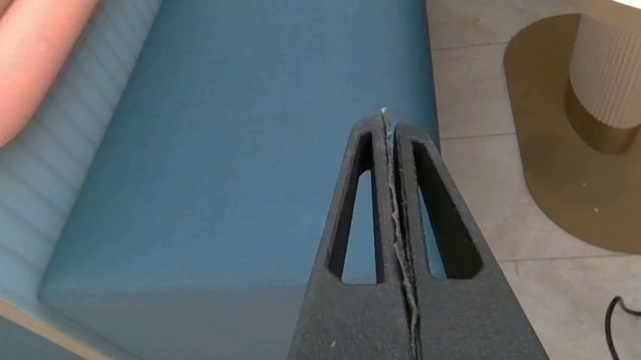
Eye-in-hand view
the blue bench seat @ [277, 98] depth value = 75 cm
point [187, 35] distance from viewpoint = 90 cm
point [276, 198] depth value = 65 cm
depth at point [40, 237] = 66 cm
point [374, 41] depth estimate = 78 cm
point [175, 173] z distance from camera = 71 cm
